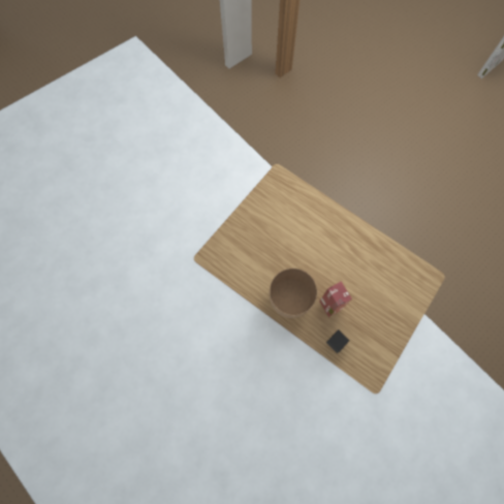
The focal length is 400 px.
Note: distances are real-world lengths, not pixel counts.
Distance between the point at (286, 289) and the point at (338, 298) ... 19 centimetres
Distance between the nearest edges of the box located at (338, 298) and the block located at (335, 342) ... 4 centimetres
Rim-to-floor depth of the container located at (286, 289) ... 8 centimetres
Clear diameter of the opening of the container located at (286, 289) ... 12 centimetres
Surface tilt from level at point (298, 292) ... 0 deg
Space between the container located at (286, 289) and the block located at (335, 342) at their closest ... 9 centimetres
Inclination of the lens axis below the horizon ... 71 deg
